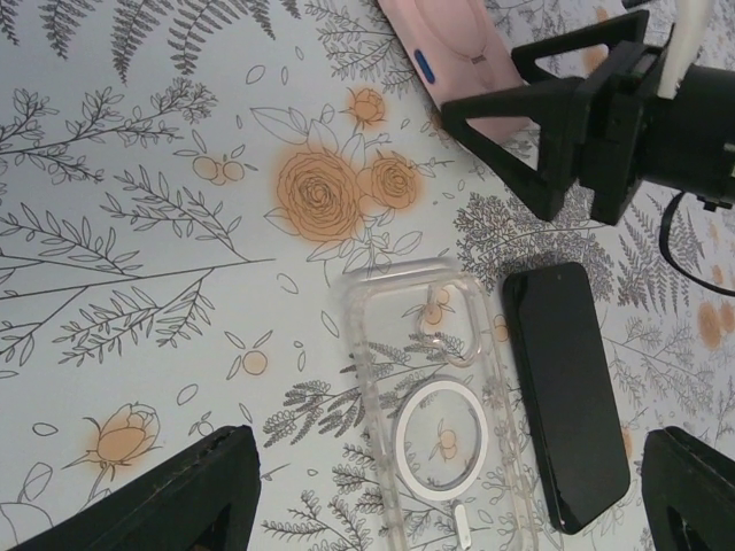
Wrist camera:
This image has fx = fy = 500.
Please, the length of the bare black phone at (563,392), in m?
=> Best guess, 0.146 m.
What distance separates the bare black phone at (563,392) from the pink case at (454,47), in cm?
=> About 20.2 cm, straight-line.
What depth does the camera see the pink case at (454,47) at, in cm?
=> Somewhere near 27.2 cm.
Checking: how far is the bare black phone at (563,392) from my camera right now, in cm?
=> Looks like 28.2 cm.
